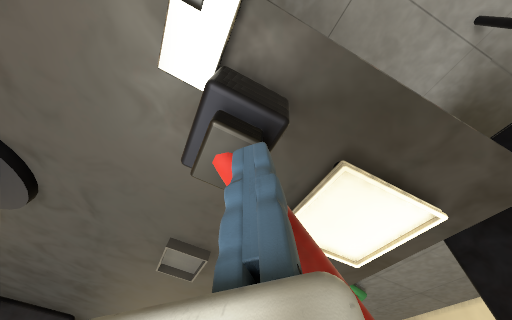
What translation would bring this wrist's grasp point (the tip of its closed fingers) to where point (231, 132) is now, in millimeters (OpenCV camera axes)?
(-15, -18, 7)

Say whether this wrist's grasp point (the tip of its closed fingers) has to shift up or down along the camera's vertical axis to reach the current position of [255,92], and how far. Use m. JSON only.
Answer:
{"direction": "up", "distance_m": 0.053}

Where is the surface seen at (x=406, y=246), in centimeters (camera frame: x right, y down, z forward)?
(22.2, 12.8, 31.0)

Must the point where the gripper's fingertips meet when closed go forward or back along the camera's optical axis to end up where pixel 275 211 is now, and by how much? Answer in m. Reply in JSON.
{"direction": "back", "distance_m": 0.056}

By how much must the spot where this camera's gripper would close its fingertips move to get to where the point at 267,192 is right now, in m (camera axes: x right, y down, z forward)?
(0.007, 0.015, -0.045)

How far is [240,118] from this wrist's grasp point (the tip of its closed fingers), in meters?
0.04

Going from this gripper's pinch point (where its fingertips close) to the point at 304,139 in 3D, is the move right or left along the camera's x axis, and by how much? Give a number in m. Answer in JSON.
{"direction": "right", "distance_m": 0.053}

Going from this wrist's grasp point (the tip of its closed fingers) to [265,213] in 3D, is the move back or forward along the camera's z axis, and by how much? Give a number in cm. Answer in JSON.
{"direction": "back", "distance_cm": 5.6}

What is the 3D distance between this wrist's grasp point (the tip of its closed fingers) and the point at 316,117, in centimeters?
10.1

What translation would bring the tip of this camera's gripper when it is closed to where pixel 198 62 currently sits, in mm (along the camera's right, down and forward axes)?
(-46, -82, 40)

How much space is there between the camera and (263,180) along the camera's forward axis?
97 mm

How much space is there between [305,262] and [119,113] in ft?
0.77

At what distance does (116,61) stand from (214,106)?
0.386 feet

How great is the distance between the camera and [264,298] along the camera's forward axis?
4.8 centimetres

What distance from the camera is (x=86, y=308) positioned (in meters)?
0.69

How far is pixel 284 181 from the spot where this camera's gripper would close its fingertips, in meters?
0.13

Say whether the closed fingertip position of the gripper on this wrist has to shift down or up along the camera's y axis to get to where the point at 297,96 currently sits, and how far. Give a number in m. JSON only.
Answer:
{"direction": "up", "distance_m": 0.059}

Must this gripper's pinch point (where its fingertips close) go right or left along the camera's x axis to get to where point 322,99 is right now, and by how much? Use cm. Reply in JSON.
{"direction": "right", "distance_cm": 6.4}

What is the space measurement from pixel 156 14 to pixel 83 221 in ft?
1.23

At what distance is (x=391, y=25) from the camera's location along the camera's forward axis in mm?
781
